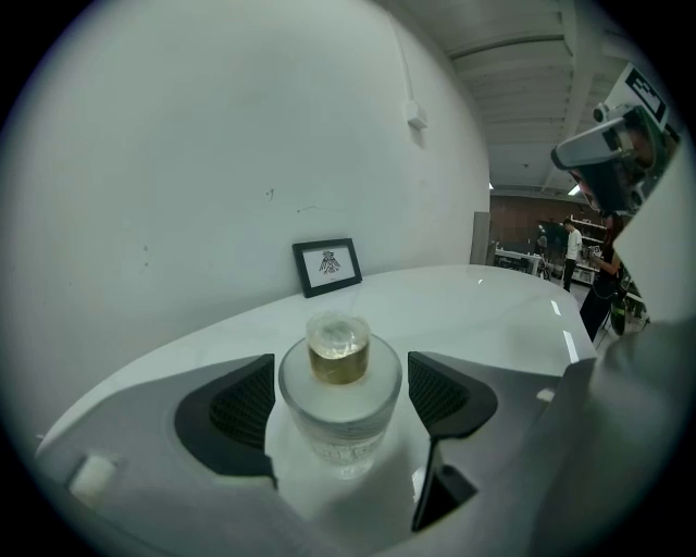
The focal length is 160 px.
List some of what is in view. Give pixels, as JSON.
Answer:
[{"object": "bottle", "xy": [339, 393]}]

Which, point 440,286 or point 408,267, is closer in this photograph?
point 440,286

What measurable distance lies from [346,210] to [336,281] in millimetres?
179

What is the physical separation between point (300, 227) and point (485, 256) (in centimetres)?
150.4

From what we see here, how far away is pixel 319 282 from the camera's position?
1.144ft

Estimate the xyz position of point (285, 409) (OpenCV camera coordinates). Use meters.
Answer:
(-0.058, 0.122, 0.121)

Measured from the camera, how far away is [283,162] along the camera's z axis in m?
0.28

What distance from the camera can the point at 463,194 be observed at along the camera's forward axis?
2.935ft

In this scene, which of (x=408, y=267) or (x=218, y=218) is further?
(x=408, y=267)

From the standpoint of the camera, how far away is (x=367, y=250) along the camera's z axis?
0.46m

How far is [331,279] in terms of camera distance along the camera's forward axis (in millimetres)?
366

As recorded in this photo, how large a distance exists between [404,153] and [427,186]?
0.636ft

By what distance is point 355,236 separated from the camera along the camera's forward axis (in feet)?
1.40

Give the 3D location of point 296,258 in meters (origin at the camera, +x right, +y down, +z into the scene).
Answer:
(-0.107, -0.038, 0.327)

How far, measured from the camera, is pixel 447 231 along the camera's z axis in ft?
2.62

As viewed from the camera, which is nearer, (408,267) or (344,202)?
(344,202)

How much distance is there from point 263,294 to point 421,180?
67.2 cm

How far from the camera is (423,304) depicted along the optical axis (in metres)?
0.29
